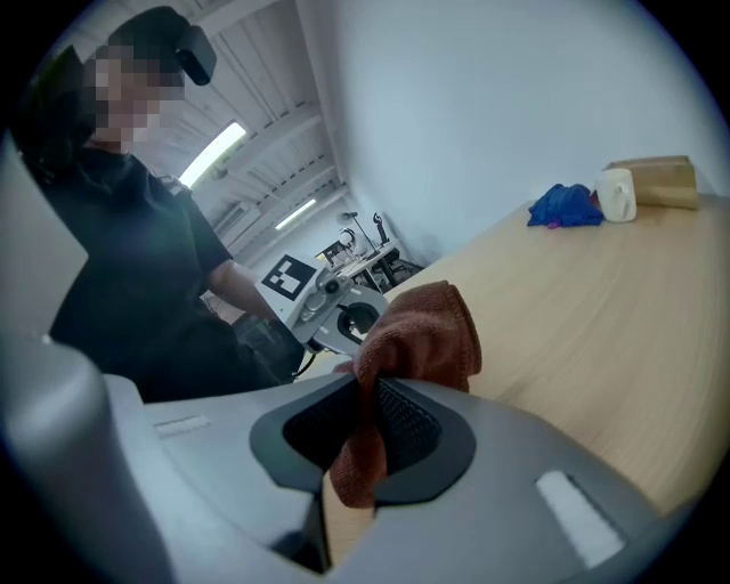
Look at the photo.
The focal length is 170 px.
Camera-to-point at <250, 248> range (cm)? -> 399.2 centimetres.
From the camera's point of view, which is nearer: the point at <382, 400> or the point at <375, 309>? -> The point at <382, 400>.
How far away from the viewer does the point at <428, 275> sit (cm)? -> 49.7 centimetres.
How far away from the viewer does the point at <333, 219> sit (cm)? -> 422.9 centimetres.
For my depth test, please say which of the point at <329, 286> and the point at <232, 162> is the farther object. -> The point at <232, 162>.
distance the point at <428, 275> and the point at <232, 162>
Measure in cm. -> 330.3 centimetres.
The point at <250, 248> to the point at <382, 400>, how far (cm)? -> 512.4 centimetres.
